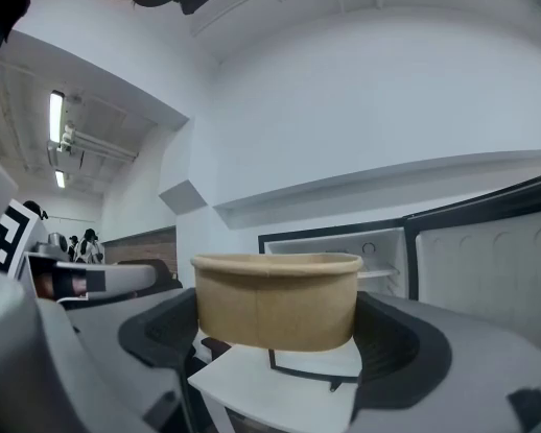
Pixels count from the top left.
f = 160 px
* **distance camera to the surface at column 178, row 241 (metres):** 1.098
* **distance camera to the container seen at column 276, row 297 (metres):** 0.058
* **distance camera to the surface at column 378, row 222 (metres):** 0.333
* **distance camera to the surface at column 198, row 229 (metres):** 0.987
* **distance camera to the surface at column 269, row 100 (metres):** 0.896
